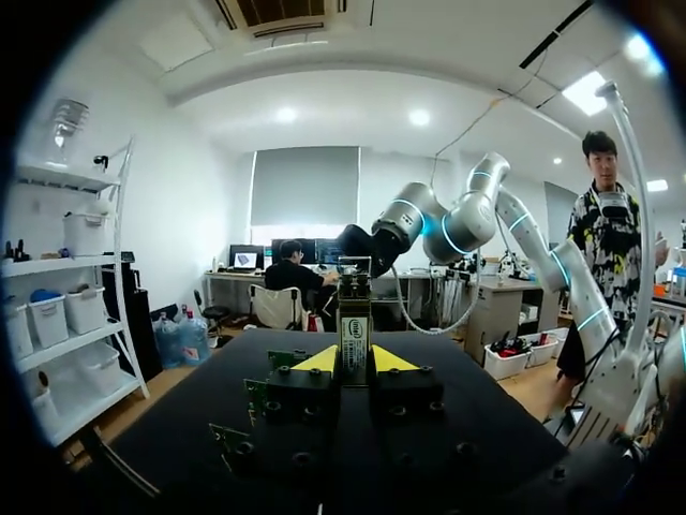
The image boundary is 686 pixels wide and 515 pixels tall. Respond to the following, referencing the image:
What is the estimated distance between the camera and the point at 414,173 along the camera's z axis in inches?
121.99

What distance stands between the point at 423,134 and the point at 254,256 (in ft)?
9.288

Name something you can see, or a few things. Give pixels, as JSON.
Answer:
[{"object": "boards", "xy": [263, 392]}]

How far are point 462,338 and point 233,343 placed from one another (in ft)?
8.314

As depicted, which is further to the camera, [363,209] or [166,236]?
[363,209]

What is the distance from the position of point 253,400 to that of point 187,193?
2.793 metres

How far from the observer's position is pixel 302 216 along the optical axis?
316.0 centimetres

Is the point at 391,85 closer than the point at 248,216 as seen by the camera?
Yes

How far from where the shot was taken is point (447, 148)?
2.818 meters

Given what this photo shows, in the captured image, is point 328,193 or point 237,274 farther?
point 328,193

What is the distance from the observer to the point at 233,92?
1.505 meters

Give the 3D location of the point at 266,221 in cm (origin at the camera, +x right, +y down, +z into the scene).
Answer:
(-131.1, -61.2, 317.5)

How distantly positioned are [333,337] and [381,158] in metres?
3.019

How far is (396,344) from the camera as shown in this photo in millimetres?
631

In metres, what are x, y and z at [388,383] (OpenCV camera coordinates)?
(0.013, 0.045, 0.075)

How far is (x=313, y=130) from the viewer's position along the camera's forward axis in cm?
254.6

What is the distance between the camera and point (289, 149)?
10.139 ft

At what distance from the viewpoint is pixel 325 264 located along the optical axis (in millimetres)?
3084
